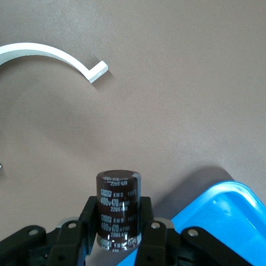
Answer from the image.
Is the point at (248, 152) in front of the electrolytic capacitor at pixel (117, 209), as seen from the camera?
No
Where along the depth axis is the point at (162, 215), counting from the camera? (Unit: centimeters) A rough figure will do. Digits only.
28
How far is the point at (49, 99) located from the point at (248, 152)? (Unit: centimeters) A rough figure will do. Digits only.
25
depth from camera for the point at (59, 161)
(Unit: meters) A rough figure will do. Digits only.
0.26
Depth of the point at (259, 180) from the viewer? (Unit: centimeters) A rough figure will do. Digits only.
28
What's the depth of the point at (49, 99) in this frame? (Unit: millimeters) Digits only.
248
